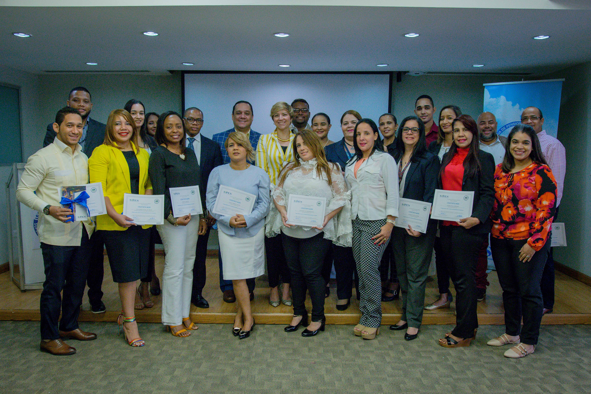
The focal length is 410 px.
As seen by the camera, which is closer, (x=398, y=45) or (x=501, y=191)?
(x=501, y=191)

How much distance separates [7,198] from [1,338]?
157 cm

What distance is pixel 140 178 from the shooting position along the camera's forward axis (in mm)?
2916

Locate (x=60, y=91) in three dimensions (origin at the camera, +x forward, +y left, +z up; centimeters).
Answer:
(567, 327, 146)

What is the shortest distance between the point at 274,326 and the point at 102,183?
68.0 inches

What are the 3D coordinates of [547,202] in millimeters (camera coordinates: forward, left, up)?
(2676, -1654, -35)

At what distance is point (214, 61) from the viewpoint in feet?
15.8

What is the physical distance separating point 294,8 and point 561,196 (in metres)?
2.89

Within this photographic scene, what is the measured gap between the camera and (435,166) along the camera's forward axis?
296cm

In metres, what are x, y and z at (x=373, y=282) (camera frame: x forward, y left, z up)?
(3.08, -0.59, -0.64)

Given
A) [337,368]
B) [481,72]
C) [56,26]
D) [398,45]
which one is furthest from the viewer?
[481,72]

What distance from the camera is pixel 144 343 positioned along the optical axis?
3053 mm

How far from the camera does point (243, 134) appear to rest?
2.98m

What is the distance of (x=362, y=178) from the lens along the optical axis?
118 inches

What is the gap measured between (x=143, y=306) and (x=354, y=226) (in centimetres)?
194

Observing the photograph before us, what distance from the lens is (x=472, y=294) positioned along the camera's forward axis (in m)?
2.90

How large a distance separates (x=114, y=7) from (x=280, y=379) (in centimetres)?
282

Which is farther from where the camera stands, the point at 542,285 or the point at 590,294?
the point at 590,294

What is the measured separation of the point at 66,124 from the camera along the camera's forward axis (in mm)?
2766

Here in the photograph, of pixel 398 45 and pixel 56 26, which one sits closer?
pixel 56 26

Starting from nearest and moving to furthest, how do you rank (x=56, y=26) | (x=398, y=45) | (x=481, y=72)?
1. (x=56, y=26)
2. (x=398, y=45)
3. (x=481, y=72)

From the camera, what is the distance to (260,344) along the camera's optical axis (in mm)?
3049

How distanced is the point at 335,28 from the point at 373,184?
1.41m
